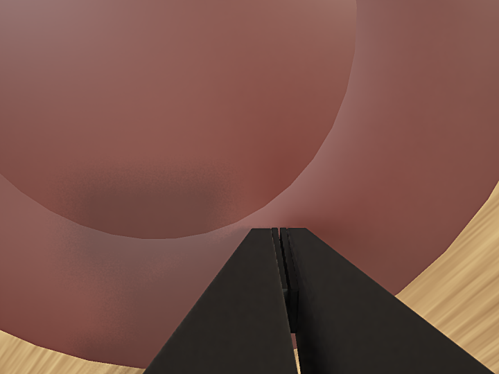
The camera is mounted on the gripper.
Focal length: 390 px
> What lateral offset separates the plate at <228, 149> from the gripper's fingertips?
1.7cm left
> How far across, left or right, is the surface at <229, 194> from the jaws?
1.7cm left
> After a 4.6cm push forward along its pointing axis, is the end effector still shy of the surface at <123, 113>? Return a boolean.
false
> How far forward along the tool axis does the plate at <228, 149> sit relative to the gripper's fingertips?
about 2.1cm
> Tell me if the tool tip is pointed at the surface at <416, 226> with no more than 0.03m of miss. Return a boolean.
false
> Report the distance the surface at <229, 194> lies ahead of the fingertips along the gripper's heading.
about 2.0cm
